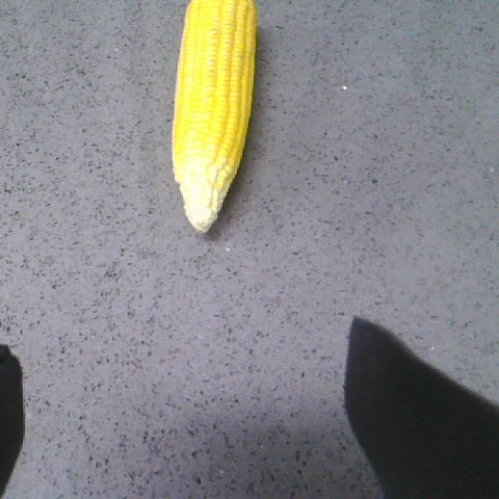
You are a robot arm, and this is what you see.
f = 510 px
I can touch the corn near x=216, y=57 with my fingertips by moving 1.9 cm right, 6.4 cm up and 22.9 cm forward.
